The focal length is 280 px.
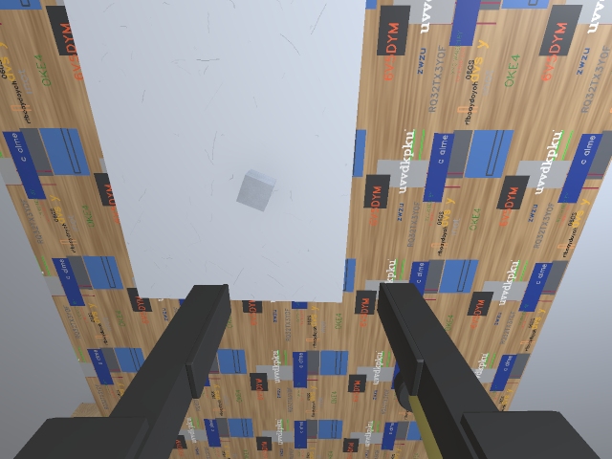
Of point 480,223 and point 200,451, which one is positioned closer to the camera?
point 480,223

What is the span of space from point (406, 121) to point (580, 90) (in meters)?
0.167

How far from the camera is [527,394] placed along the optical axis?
1699 mm

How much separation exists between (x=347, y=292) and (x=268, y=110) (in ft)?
0.781

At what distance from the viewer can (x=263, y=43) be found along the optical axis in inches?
10.37

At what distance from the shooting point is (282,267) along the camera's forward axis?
0.356 meters

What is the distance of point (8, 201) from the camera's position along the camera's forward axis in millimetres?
1275

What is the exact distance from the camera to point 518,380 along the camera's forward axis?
1.402ft

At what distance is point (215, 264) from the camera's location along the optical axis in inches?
14.00

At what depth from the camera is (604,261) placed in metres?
1.346

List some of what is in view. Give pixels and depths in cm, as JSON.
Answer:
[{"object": "cube", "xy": [255, 189], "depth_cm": 28.7}]

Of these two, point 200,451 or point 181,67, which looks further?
point 200,451

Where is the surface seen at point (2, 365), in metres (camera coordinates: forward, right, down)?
(1.673, -1.793, 0.805)

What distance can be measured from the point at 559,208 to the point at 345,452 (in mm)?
506

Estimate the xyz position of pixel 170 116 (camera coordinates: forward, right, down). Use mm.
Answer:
(289, -138, -116)

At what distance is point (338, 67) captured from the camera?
0.886 ft

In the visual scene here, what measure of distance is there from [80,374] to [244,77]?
7.097ft

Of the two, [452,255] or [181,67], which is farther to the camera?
[452,255]
